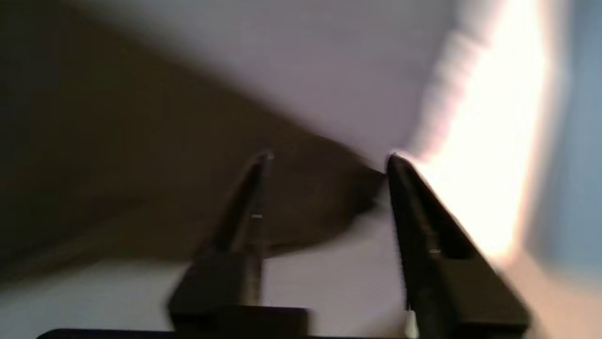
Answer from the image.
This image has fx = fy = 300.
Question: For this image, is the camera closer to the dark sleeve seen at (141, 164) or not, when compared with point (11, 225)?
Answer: no

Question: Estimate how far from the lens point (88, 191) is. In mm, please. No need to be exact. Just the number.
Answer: 226

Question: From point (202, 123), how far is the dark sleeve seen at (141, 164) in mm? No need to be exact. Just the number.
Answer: 64

